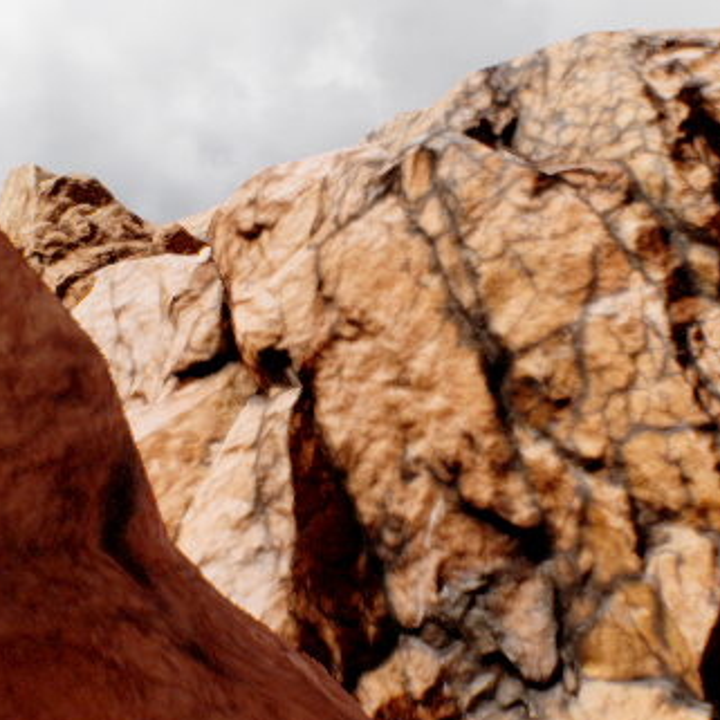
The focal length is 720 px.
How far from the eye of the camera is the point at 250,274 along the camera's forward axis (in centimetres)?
2428

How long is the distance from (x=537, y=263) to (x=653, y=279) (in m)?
2.74

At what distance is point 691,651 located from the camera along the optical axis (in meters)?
16.0

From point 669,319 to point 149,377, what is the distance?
20183mm

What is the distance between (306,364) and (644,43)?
1332 centimetres

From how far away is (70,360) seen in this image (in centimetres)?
261

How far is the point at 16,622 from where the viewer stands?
2203 mm

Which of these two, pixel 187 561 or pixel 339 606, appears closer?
pixel 187 561

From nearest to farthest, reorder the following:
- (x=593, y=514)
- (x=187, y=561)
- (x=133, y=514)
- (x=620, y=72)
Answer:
(x=133, y=514)
(x=187, y=561)
(x=593, y=514)
(x=620, y=72)

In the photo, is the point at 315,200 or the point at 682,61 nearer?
the point at 682,61

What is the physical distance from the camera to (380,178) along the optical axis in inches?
834

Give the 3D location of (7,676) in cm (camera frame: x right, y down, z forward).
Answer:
(-101, 89, 204)

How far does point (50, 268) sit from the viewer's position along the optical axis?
4574cm

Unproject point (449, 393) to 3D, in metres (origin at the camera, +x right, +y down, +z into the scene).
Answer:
(2.32, 0.85, 19.21)

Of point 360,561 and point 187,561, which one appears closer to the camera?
point 187,561

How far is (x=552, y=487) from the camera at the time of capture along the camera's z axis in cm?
1781

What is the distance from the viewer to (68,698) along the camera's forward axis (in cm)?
216

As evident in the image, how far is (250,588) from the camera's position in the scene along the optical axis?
702 inches

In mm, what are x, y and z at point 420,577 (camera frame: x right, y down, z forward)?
(1542, 5711, 19445)

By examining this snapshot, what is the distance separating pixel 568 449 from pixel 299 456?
7.09 m

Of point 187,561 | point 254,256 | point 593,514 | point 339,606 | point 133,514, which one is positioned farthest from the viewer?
point 254,256

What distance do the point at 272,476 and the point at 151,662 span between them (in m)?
16.9

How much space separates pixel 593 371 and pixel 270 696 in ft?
50.4
